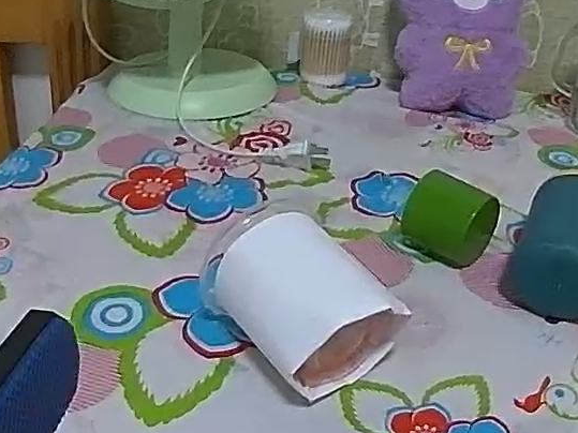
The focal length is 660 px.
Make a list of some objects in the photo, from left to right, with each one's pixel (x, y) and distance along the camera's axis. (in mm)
1. white paper cup: [289, 286]; 297 mm
2. cotton swab container: [326, 35]; 711 mm
3. green cup: [447, 218]; 409 mm

